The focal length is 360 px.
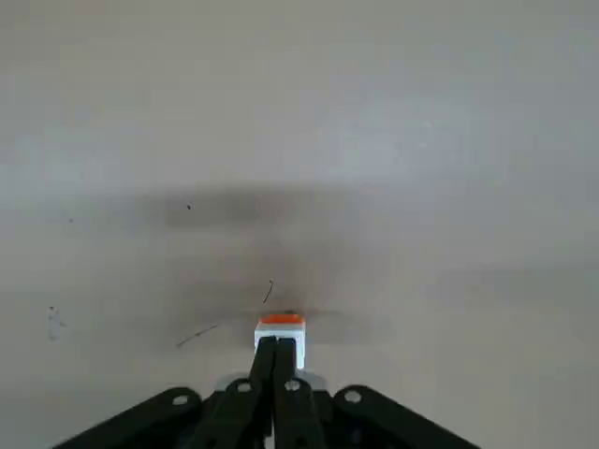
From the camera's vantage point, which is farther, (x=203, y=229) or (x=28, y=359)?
(x=28, y=359)

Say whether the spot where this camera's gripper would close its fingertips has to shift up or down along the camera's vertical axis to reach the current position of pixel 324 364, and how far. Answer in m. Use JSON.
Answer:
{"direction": "down", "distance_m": 0.067}

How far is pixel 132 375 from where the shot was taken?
325 millimetres

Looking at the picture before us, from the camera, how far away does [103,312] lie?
1.044 ft

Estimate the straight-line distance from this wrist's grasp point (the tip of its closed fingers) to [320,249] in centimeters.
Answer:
15.5

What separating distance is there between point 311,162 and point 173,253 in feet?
0.460

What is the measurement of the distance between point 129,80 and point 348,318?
268 millimetres

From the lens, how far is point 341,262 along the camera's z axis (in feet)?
1.000

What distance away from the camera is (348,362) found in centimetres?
31.6

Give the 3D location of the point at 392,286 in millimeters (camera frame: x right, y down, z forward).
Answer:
(78, 51, 306)

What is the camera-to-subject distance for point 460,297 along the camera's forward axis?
12.00 inches

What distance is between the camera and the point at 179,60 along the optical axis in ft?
0.945

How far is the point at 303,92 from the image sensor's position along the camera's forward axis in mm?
288

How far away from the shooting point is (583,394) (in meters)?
0.311

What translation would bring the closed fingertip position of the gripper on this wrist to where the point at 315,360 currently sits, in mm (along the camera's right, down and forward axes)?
(22, 63, 161)

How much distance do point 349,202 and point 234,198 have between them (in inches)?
3.75

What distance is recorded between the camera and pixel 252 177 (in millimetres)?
298

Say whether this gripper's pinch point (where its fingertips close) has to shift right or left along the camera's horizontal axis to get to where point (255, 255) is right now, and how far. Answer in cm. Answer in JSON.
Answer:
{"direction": "left", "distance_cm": 3.0}

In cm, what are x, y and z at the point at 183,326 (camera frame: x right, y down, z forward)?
(-10.3, 8.9, 31.7)

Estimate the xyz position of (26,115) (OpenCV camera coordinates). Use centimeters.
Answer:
(-22.7, -9.2, 29.8)

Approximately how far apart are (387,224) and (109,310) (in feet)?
0.828

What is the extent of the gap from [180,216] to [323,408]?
0.236 metres

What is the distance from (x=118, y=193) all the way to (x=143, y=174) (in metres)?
0.028

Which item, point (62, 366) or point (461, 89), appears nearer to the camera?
point (461, 89)
